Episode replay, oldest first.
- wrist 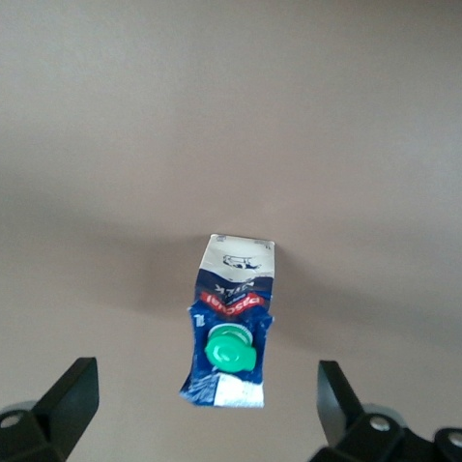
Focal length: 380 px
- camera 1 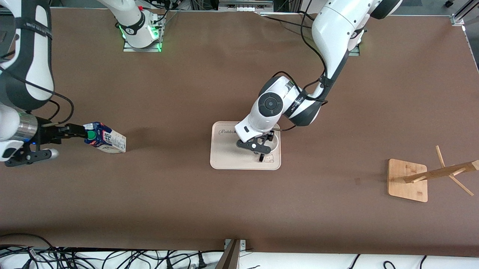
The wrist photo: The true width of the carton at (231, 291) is 5.4cm.
